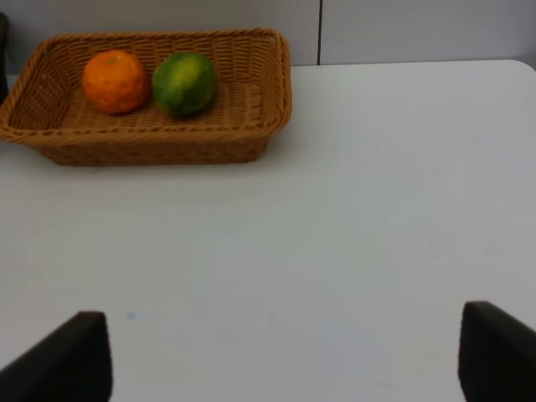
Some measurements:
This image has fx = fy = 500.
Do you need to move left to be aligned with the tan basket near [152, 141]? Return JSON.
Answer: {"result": true}
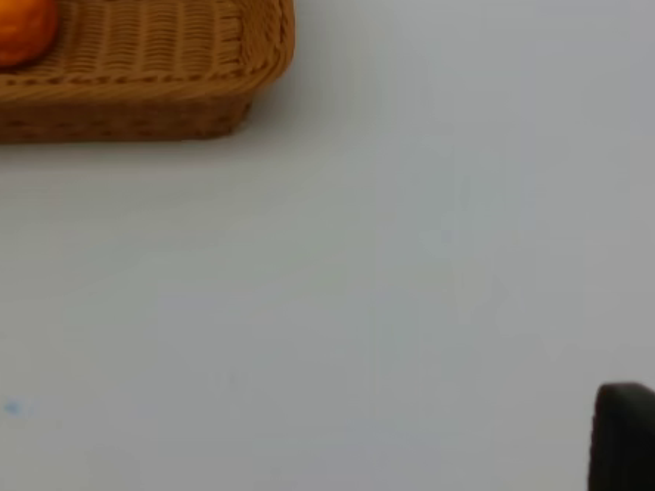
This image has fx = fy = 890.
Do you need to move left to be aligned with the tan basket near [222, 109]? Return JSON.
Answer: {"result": true}
